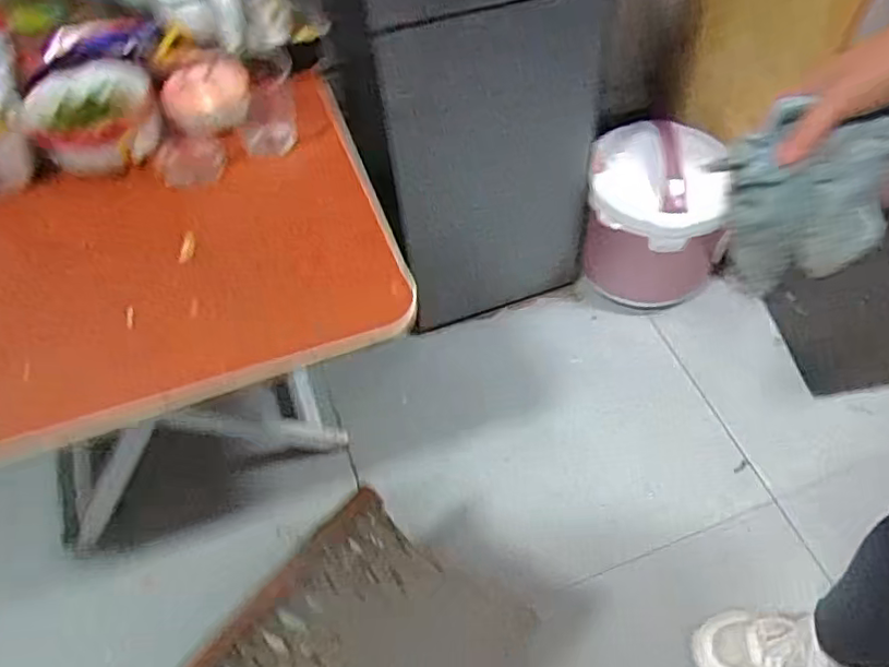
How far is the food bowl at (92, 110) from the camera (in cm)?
68.9
